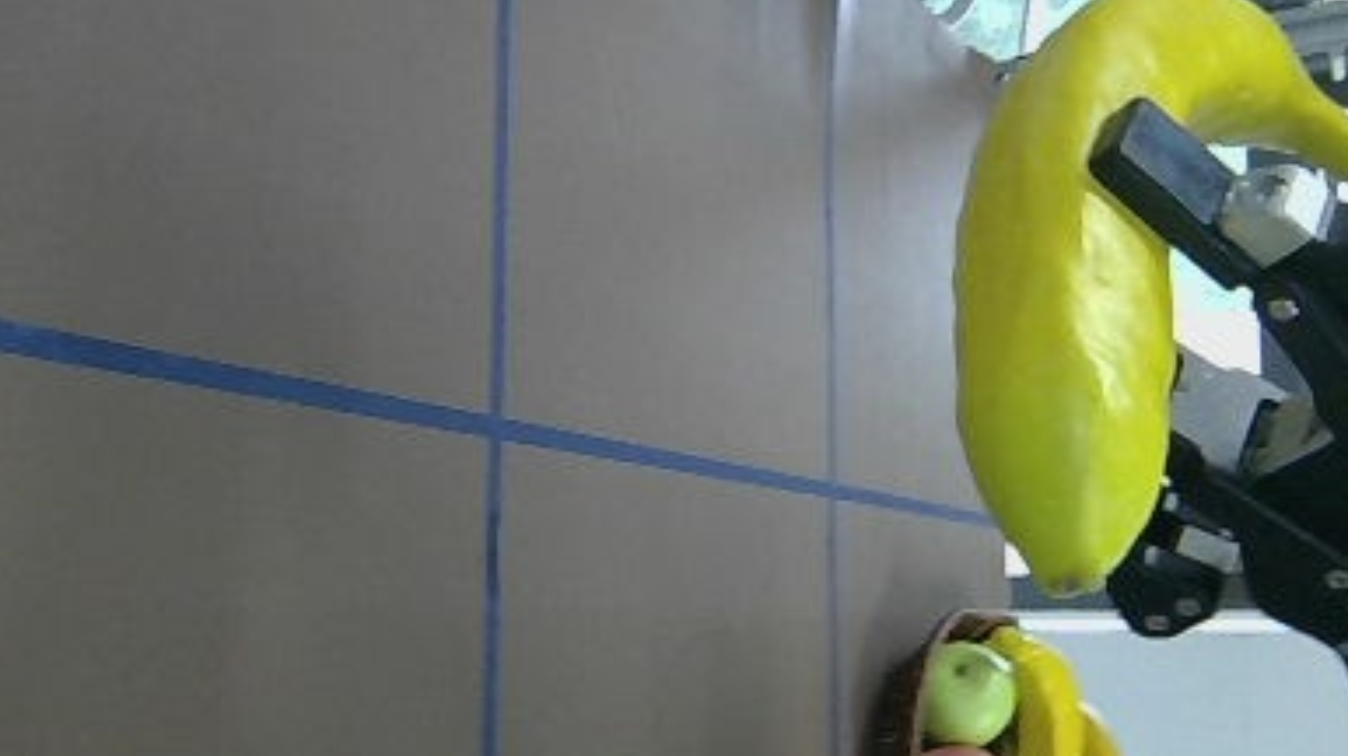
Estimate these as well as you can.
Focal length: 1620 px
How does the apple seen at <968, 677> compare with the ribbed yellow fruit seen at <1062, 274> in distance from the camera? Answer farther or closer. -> Farther
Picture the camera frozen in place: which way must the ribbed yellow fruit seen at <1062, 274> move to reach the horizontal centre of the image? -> Left
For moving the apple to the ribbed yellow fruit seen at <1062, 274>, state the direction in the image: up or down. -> Up
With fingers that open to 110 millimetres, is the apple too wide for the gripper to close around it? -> No
